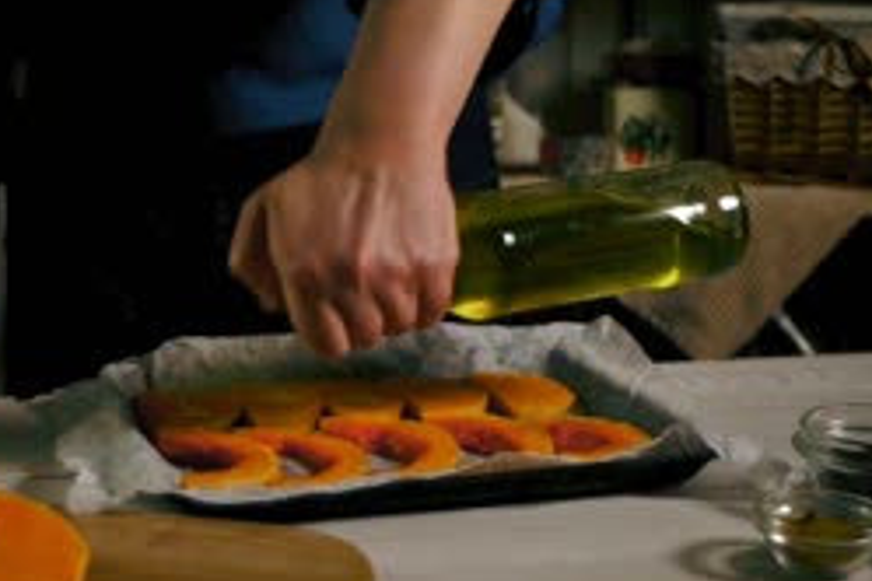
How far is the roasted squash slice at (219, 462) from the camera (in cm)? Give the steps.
Endpoints: (165, 458), (280, 459)
Physical span ≈ 7.0 cm
Apparent span = √((280 - 165)² + (459 - 458)²) = 115 px
Focal length ≈ 1600 px
Distance = focal length × physical span / apparent span = 1600 × 7.0 / 115 = 97.4 cm
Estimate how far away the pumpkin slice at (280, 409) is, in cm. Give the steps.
Endpoints: (241, 406), (322, 406)
Physical span ≈ 5.3 cm
Apparent span = 322 - 241 = 81 px
Distance = focal length × physical span / apparent span = 1600 × 5.3 / 81 = 104.7 cm
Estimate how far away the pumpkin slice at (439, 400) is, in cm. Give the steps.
Endpoints: (404, 400), (488, 398)
Physical span ≈ 5.6 cm
Apparent span = √((488 - 404)² + (400 - 398)²) = 84 px
Distance = focal length × physical span / apparent span = 1600 × 5.6 / 84 = 106.7 cm
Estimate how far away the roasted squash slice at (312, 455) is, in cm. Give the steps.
Endpoints: (246, 437), (358, 446)
Physical span ≈ 6.9 cm
Apparent span = √((358 - 246)² + (446 - 437)²) = 112 px
Distance = focal length × physical span / apparent span = 1600 × 6.9 / 112 = 98.6 cm
